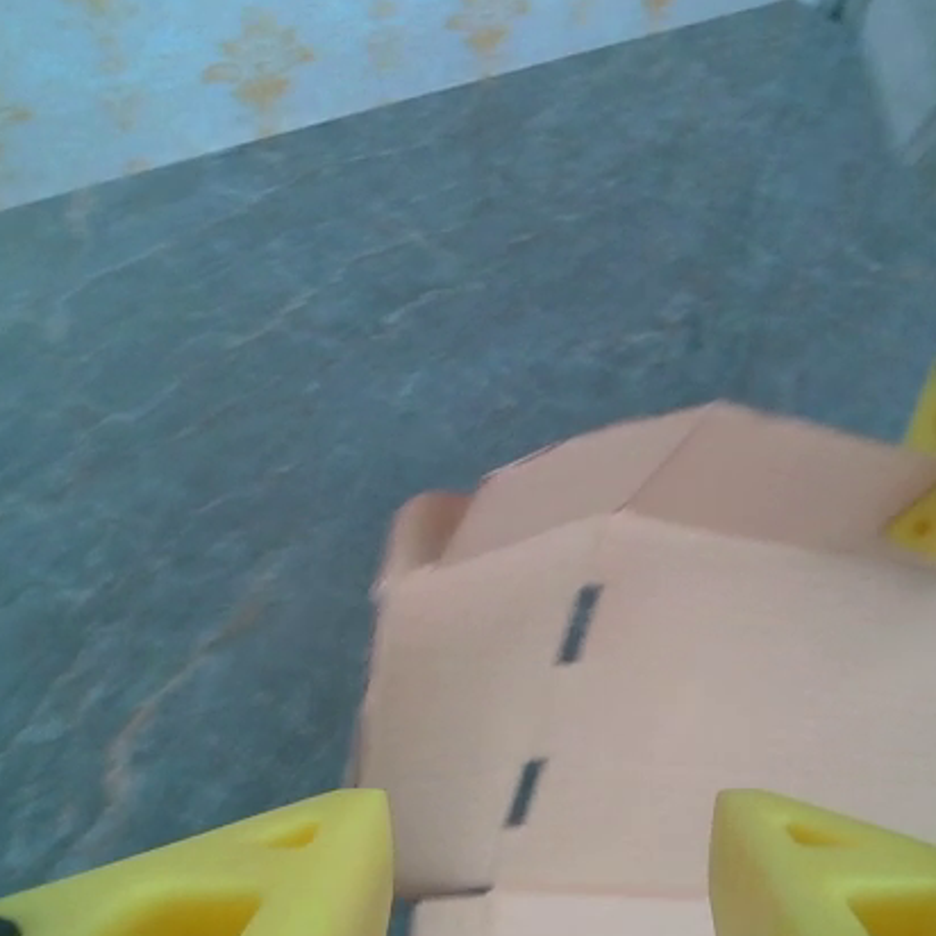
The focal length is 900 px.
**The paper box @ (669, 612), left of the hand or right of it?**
right

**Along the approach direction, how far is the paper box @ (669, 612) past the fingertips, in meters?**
0.100

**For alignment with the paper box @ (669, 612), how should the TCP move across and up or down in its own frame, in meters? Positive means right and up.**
[0.026, -0.038]

